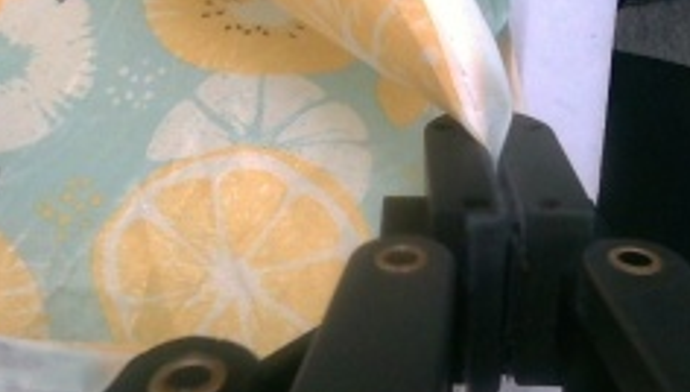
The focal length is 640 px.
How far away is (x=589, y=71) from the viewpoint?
6.97 inches

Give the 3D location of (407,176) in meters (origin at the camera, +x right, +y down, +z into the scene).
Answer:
(0.016, -0.004, 0.153)

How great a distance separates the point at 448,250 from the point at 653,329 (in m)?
0.03

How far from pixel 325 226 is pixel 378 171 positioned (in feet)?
0.06

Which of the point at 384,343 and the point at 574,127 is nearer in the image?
the point at 384,343

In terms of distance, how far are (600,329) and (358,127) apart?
9.9 cm

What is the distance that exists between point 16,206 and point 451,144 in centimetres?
10.2

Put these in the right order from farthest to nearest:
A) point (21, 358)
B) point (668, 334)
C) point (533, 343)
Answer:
1. point (21, 358)
2. point (533, 343)
3. point (668, 334)

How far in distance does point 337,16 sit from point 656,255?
0.279 ft

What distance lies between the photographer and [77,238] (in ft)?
0.49

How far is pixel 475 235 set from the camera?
0.08 metres

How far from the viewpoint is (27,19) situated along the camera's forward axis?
0.17 meters

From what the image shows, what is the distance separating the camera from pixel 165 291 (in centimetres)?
14.3

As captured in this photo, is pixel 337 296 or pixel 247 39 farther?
pixel 247 39

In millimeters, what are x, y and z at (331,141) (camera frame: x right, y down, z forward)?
(-3, -13, 158)

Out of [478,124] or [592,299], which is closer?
[592,299]

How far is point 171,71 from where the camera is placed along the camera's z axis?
167mm

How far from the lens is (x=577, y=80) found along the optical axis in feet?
0.58

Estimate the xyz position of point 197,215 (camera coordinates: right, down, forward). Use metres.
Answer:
(-0.033, 0.005, 0.150)

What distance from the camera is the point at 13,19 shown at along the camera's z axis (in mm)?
172

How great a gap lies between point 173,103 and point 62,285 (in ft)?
0.16

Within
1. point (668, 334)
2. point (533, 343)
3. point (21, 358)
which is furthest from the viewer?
point (21, 358)

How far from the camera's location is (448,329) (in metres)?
0.07
